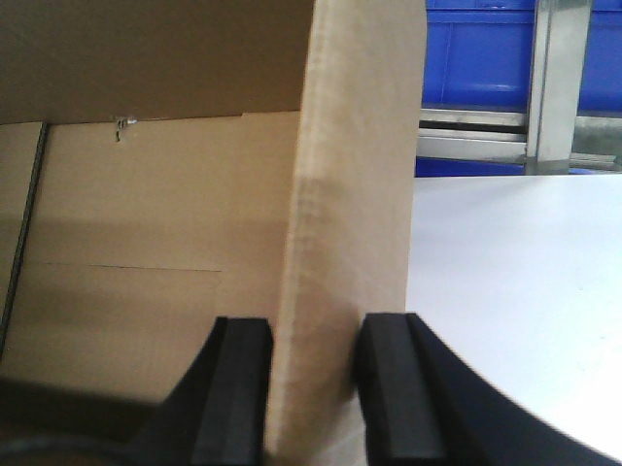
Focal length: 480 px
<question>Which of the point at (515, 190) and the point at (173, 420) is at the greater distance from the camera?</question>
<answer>The point at (515, 190).</answer>
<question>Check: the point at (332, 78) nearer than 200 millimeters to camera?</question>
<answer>Yes.</answer>
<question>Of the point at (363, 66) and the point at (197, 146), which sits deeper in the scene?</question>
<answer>The point at (197, 146).</answer>
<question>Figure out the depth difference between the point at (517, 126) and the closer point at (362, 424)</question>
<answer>530 millimeters.</answer>
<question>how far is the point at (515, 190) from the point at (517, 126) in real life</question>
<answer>111 millimeters.</answer>
